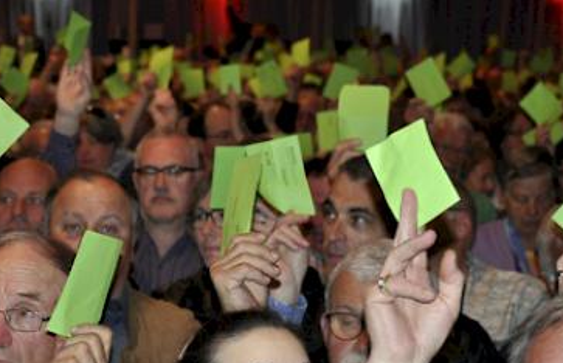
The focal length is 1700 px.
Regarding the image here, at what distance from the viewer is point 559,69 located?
18.9m

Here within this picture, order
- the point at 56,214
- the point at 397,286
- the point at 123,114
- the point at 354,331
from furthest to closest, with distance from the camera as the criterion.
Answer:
the point at 123,114
the point at 56,214
the point at 354,331
the point at 397,286

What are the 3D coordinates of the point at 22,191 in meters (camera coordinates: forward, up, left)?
(6.08, -0.04, 0.93)

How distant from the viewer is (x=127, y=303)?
15.4 feet

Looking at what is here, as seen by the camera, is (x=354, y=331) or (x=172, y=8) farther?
(x=172, y=8)

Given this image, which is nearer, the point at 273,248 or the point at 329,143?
the point at 273,248

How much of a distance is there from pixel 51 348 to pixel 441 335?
1.22 meters

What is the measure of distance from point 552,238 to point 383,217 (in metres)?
0.88

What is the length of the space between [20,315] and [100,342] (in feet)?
1.46

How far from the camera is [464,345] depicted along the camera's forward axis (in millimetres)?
4330

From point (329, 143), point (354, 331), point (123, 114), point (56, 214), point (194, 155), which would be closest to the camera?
point (354, 331)

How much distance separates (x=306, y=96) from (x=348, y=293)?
26.9 ft

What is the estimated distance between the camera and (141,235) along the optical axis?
6.26m

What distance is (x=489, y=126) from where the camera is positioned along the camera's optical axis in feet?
36.4

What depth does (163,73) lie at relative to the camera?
34.2 ft

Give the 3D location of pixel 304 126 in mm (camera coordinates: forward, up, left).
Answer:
(11834, 384, -162)

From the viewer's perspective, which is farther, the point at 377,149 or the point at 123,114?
the point at 123,114

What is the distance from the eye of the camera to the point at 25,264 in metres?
3.83

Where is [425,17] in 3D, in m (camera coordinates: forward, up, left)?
(27.43, 2.64, -2.32)

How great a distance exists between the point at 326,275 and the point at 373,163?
7.95 ft

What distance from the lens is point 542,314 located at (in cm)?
316

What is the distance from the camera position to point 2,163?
272 inches

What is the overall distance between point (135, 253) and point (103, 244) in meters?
2.70
